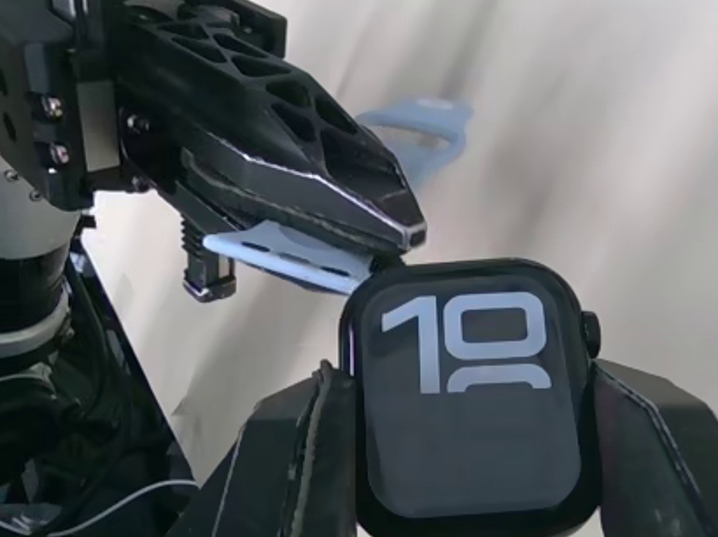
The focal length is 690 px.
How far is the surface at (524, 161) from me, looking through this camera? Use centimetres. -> 22.2 cm
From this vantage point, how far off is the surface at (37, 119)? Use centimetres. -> 14.0 cm
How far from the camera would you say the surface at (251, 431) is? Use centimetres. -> 7.8 cm
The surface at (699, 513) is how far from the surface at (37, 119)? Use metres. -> 0.134 m
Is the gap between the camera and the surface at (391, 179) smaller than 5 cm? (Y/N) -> N
